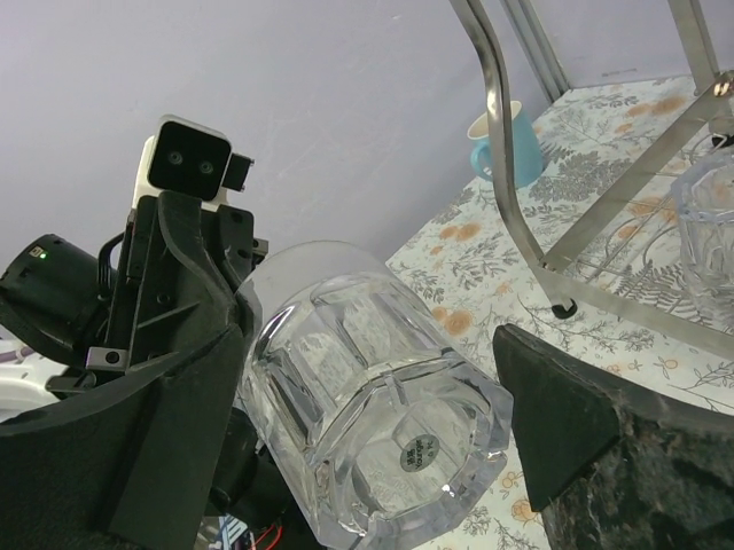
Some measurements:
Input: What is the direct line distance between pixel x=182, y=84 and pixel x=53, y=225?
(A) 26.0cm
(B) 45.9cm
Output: A
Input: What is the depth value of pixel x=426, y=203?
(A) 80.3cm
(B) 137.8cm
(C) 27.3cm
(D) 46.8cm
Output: A
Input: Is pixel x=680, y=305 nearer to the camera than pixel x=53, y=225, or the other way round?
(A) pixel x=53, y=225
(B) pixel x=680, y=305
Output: B
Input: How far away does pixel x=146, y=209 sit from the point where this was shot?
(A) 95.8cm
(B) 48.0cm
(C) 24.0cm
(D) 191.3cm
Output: C
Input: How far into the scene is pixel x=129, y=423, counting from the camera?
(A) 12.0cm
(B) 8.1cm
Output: B
